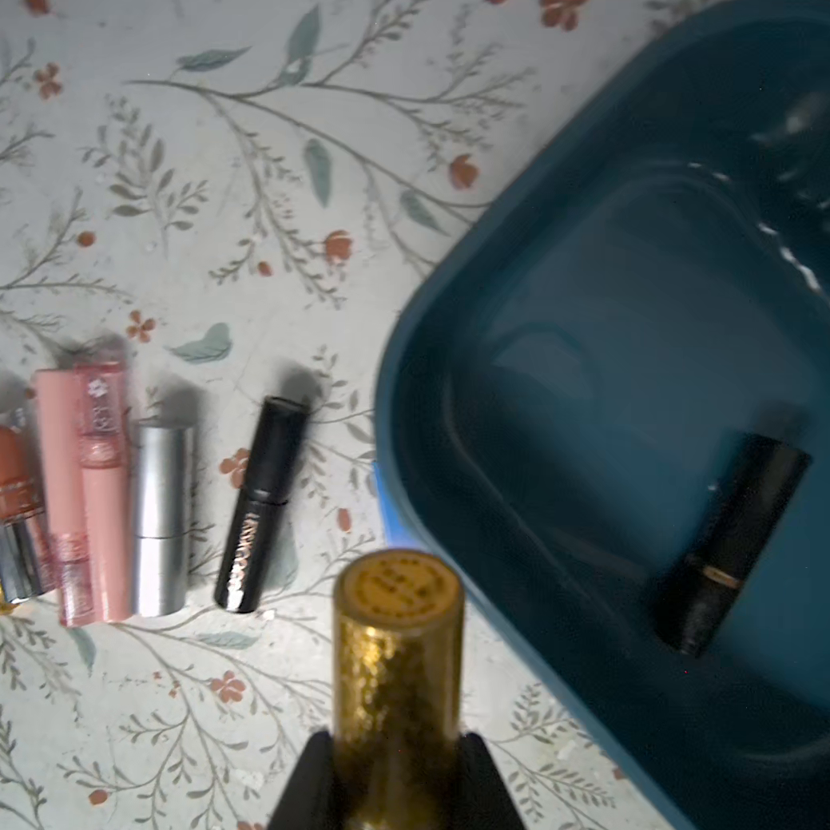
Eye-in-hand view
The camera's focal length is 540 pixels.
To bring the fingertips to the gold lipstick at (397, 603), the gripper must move 0.00 meters left, 0.04 meters up and 0.00 meters back.
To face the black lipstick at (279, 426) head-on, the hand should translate 0.05 meters left and 0.01 meters up.
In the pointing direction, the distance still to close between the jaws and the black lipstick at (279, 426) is 0.13 meters.
